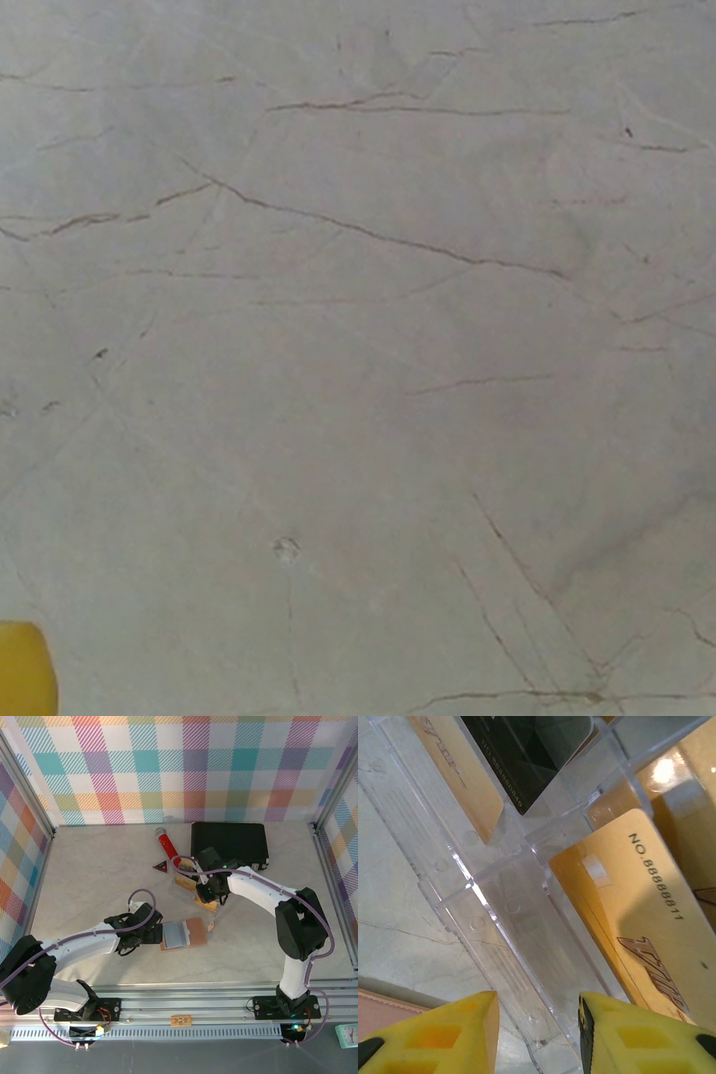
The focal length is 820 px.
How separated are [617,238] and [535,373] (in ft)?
0.084

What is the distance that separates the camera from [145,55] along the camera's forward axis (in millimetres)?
141

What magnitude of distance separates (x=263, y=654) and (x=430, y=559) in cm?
3.1

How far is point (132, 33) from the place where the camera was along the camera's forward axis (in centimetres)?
14.1

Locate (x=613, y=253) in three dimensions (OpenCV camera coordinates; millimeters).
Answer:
(41, -17, 129)

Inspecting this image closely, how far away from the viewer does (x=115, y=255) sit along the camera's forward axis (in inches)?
5.50

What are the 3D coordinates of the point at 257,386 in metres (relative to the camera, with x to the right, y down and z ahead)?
(-0.016, 0.005, 0.135)

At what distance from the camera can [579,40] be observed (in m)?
0.132

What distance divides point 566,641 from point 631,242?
0.065m

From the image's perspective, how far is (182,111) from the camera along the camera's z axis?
0.140 metres

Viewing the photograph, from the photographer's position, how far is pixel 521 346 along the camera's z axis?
13.0cm

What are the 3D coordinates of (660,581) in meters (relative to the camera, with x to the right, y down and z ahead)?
(0.048, 0.036, 0.125)

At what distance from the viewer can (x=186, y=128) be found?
0.139 metres

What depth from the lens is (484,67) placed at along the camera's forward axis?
13.3cm

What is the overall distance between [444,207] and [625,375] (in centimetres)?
4.0

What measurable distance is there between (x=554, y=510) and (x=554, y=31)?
7.9 cm

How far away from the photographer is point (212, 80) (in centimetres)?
13.9

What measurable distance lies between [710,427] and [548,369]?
0.028m
